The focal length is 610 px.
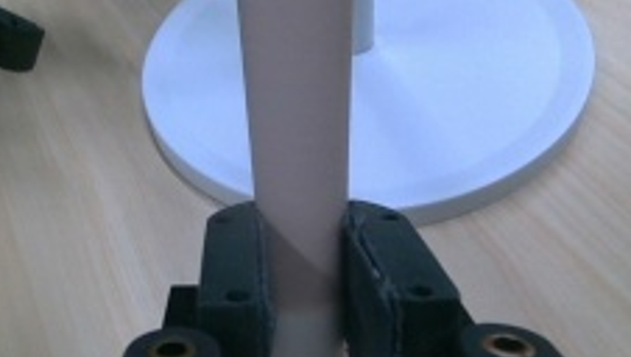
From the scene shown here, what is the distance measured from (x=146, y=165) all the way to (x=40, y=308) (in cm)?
7.9

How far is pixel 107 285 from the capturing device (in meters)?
0.23

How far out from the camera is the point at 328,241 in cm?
9.4

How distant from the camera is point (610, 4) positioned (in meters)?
0.32

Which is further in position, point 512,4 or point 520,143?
point 512,4

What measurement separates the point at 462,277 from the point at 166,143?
13.5cm

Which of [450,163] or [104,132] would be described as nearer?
[450,163]

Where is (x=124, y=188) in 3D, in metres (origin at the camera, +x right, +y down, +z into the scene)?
(-0.085, 0.004, 0.261)

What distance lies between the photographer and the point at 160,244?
0.24 metres

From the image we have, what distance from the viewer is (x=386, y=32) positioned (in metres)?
0.30

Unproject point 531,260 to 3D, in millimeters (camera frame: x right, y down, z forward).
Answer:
(76, 30, 224)

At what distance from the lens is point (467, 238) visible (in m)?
0.23

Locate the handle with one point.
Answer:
(300, 65)

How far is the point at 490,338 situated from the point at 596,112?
0.742 feet

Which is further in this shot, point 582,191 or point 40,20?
point 40,20

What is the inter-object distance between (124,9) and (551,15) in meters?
0.23

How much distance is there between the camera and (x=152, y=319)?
0.22m

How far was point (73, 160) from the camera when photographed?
0.903 feet
